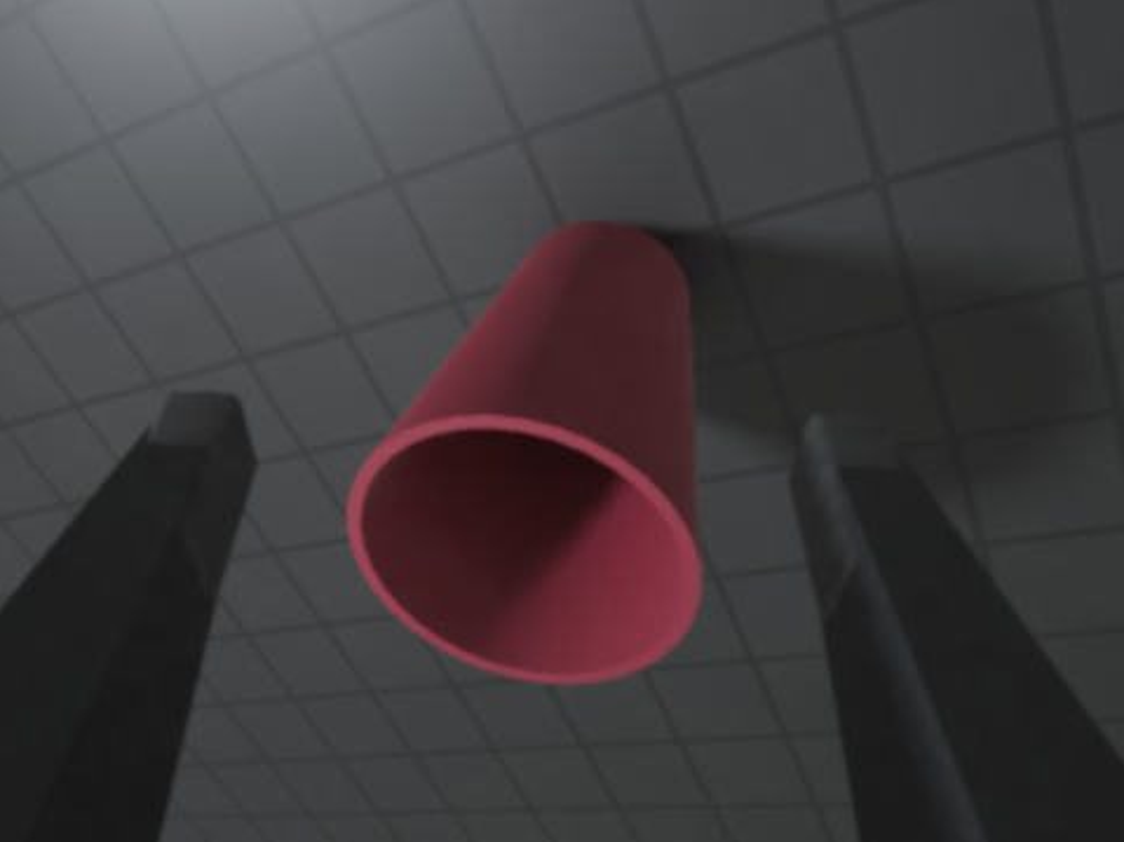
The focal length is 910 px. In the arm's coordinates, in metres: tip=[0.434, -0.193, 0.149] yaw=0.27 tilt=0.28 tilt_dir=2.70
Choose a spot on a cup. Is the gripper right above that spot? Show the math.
Cup: pixel (543, 512)
Spot straight below the gripper: (677, 30)
Error right in the image: about -0.017 m
Error up in the image: about -0.115 m
Image right, in the arm's axes = (cos(yaw), sin(yaw)) = (cos(0.27), sin(0.27)) = (0.964, 0.267)
Image up, in the arm's axes = (-sin(yaw), cos(yaw)) = (-0.267, 0.964)
Move = error right * image right + error up * image up = -0.017 * (0.964, 0.267) + (-0.115) * (-0.267, 0.964) = (0.014, -0.115) m
New position = tip + move = (0.434, -0.193) + (0.014, -0.115) = (0.448, -0.308) m
Length of the move = sqrt(0.014^2 + (-0.115)^2) = 0.116 m
Lined up (within 0.02 m)? 0.116 >= 0.02, so no
